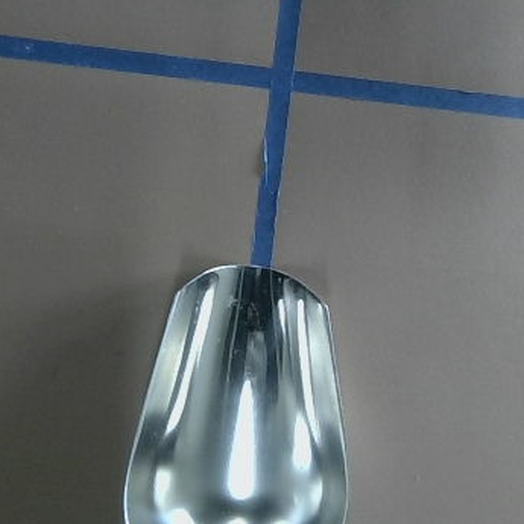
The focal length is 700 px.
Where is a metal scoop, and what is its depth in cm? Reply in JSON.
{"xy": [236, 497], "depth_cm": 31.5}
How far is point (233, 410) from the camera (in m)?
0.320
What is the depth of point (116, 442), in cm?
34.2
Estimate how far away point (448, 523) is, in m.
0.353
